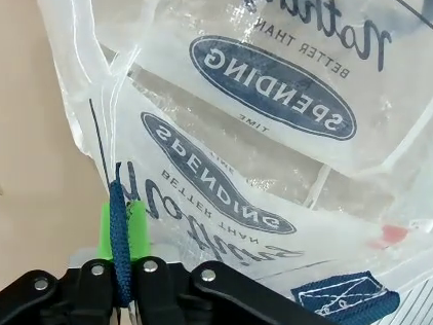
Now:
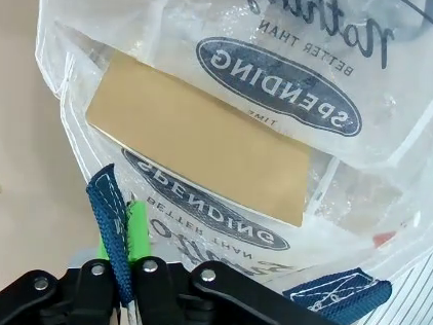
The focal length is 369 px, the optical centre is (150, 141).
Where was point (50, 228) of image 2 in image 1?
[50, 230]
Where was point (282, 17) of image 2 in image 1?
[279, 16]
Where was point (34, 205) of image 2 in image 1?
[34, 207]
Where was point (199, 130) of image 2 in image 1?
moved
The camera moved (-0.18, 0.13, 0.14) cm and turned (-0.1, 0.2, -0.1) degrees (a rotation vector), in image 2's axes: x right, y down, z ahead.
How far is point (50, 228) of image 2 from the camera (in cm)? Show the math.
Same point in image 1: (50, 230)
Lens distortion: small
Without the rotation = (50, 230) rotated by (0.1, -0.2, 0.1) degrees = (49, 229)
Shift in x = 49 − 50 = -1 px, too small to triangulate
Estimated depth ≈ 33.6 cm
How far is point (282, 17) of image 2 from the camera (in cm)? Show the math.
Same point in image 1: (279, 16)
Lens distortion: too large to triangulate
Estimated depth ≈ 18.1 cm
